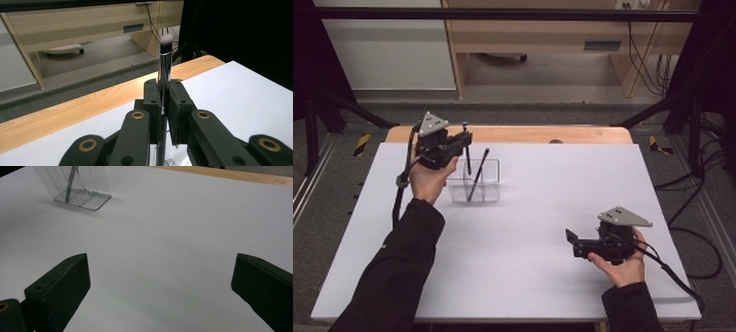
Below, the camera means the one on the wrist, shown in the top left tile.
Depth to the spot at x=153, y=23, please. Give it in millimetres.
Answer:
Looks like 1545 millimetres.
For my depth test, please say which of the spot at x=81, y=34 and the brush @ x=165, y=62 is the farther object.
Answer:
The spot at x=81, y=34 is further away.
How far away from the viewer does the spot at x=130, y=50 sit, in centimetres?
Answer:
About 185.7 centimetres from the camera.
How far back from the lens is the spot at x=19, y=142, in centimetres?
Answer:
29.3 centimetres or so.
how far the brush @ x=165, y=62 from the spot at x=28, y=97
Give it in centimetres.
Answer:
roughly 145.6 centimetres
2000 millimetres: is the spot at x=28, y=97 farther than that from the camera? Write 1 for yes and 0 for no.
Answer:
0
